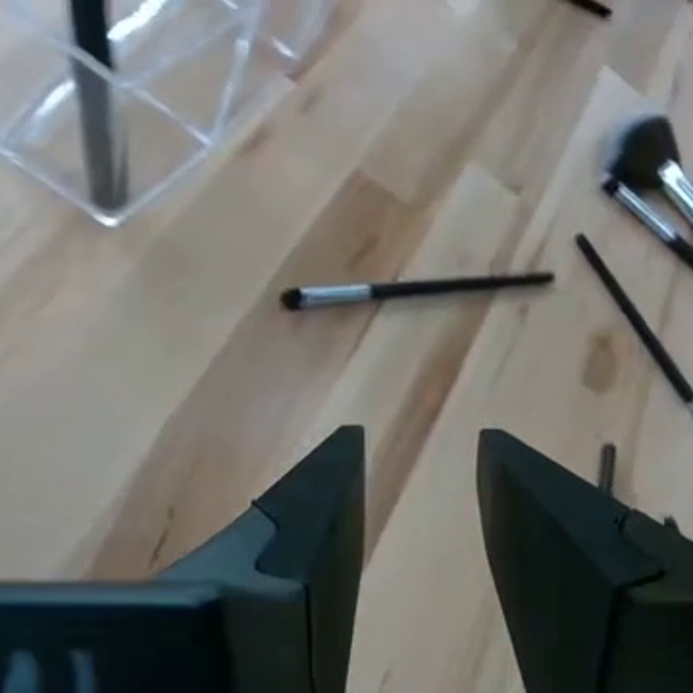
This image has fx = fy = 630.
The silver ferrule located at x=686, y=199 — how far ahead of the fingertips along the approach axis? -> About 27.6 centimetres along the axis.
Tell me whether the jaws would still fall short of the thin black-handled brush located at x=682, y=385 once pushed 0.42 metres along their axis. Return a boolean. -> false
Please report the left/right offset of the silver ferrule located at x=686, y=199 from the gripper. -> Approximately 17.0 centimetres right.
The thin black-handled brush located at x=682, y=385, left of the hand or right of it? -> Easy: right.
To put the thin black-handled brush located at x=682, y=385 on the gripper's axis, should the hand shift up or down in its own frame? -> It's down in the gripper's frame.
